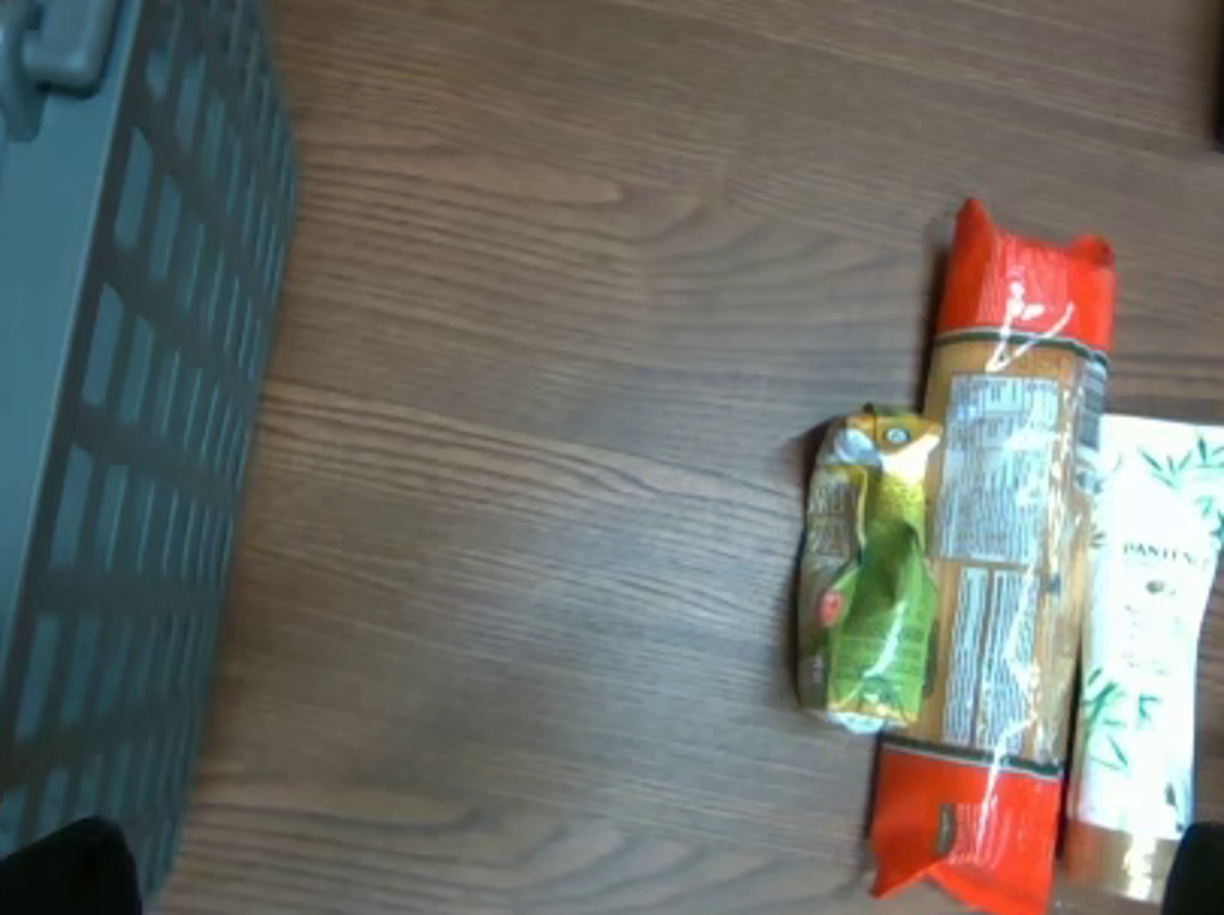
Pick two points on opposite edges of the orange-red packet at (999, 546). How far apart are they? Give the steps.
Real size: about 28.0 cm
Edges: (955, 894), (1038, 244)
Apparent size = sqrt((1038 - 955)^2 + (894 - 244)^2) = 655 px
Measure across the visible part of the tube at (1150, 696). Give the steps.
Real size: about 21.0 cm
Edges: (1128, 896), (1182, 425)
Apparent size = sqrt((1182 - 1128)^2 + (896 - 425)^2) = 474 px
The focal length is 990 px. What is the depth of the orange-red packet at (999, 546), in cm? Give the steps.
Depth = focal length * real size / apparent size = 990 * 28.0 / 655 = 42.3 cm
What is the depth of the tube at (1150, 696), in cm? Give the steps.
Depth = focal length * real size / apparent size = 990 * 21.0 / 474 = 43.9 cm
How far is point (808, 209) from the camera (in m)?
0.461
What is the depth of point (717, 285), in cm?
45.3
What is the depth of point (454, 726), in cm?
42.3
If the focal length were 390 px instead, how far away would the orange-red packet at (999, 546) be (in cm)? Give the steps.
Depth = focal length * real size / apparent size = 390 * 28.0 / 655 = 16.7 cm
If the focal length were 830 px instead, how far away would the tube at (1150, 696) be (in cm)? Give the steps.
Depth = focal length * real size / apparent size = 830 * 21.0 / 474 = 36.8 cm
